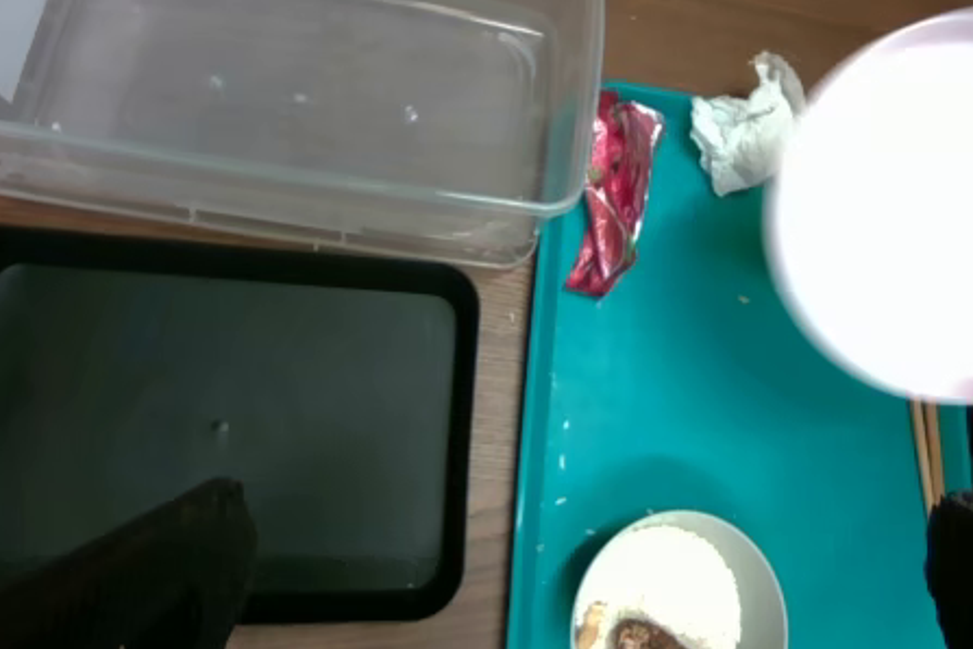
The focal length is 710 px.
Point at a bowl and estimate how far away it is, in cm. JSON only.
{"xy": [758, 589], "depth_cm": 39.9}
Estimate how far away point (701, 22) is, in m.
0.538
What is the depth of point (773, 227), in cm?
35.7
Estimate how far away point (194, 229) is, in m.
0.402
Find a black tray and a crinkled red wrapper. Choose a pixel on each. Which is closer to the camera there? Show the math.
Black tray: pixel (125, 366), depth: about 37.9 cm
Crinkled red wrapper: pixel (627, 127), depth: about 46.6 cm
Comparison: 37.9 < 46.6
Closer to the camera: black tray
